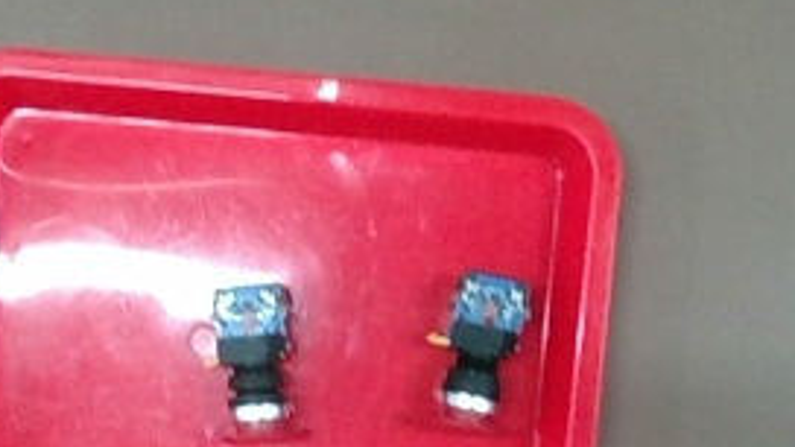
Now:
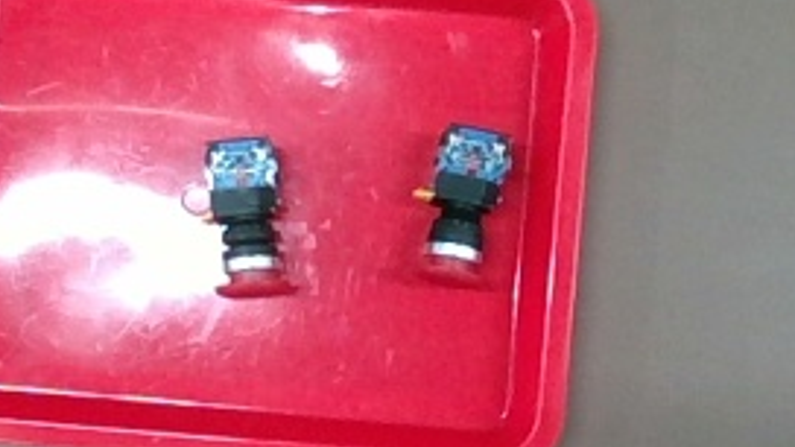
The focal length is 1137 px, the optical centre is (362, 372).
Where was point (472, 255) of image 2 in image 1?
[487, 407]
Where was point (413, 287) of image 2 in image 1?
[426, 435]
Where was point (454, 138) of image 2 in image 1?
[471, 285]
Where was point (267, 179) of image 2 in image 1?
[276, 326]
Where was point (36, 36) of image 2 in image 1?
[41, 170]
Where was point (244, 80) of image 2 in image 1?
[254, 218]
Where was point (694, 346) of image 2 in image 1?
out of view
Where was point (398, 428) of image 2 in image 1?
out of view
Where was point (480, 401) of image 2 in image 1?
out of view
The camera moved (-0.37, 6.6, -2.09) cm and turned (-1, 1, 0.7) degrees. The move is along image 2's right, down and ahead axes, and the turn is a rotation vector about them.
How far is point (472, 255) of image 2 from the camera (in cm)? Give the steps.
Match in image 1: (487, 407)
Lens distortion: small
With the camera's turn undone = (487, 407) rotated by (1, -1, -0.7) degrees = (467, 386)
Shift in y = 386 - 255 = 131 px
Pixels from centre = 386 - 372 = 14 px
Depth = (focal length × move down - pixels from centre × move ahead) / shift = (1137 × 6.6 - 14 × (-2.09)) / 131 = (7504.2 - (-29.26)) / 131 = 7533.46 / 131 = 57.5 cm
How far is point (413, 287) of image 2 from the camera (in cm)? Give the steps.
Match in image 1: (426, 435)
Lens distortion: small
With the camera's turn undone = (426, 435) rotated by (1, -1, -0.7) degrees = (407, 414)
Shift in y = 414 - 287 = 127 px
Pixels from centre = 414 - 372 = 42 px
Depth = (focal length × move down - pixels from centre × move ahead) / shift = (1137 × 6.6 - 42 × (-2.09)) / 127 = (7504.2 - (-87.78)) / 127 = 7591.98 / 127 = 59.8 cm
